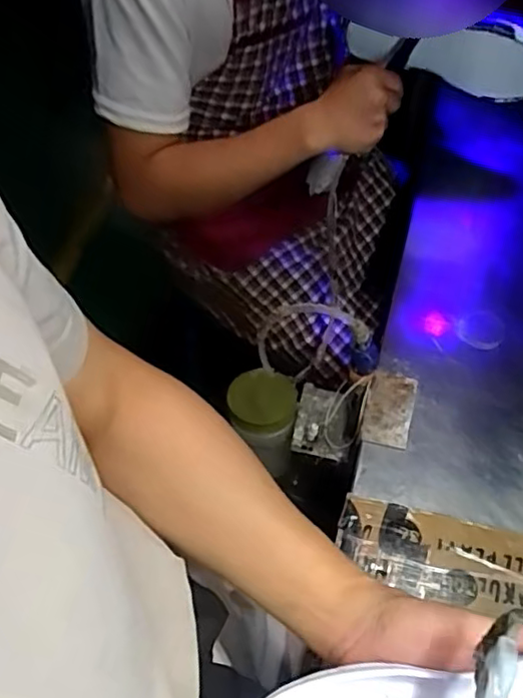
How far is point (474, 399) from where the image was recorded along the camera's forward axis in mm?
647

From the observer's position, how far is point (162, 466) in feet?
1.363

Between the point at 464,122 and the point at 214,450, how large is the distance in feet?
1.981

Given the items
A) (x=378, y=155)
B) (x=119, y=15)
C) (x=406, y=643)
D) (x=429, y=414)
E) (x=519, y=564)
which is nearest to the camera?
(x=406, y=643)

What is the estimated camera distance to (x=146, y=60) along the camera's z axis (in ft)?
2.327

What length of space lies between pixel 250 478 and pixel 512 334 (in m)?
0.462

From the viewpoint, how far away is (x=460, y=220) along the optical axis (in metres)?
0.822

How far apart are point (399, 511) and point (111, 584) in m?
0.348

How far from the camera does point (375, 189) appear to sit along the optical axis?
954 millimetres

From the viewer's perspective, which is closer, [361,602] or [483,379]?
[361,602]

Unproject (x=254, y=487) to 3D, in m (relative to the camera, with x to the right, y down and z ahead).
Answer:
(-0.002, 0.095, 0.416)

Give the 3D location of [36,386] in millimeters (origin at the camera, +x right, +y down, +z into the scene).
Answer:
(-80, 16, 249)

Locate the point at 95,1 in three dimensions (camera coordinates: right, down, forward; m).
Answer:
(-0.148, -0.326, 0.686)

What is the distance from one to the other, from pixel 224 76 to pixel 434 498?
55.8 centimetres

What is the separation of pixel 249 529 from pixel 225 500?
0.98 inches

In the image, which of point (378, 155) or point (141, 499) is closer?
point (141, 499)

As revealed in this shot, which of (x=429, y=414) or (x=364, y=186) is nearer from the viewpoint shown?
(x=429, y=414)

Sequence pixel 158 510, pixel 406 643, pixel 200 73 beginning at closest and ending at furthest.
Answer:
pixel 406 643 → pixel 158 510 → pixel 200 73

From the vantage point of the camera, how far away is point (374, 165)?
930mm

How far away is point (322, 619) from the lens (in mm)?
375

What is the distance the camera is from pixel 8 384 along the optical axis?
237mm

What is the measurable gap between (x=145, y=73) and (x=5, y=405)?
1.840ft

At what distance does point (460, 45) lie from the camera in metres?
0.728
